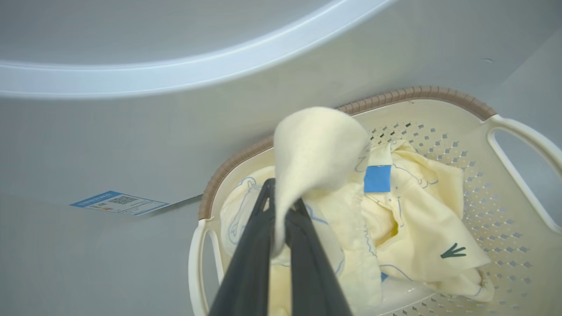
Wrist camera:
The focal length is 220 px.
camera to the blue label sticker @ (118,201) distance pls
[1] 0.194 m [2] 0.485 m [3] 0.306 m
3

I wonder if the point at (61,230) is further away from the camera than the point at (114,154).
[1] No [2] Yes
2

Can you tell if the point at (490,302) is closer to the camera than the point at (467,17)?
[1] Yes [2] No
2

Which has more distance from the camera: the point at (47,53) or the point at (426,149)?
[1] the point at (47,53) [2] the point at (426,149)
2

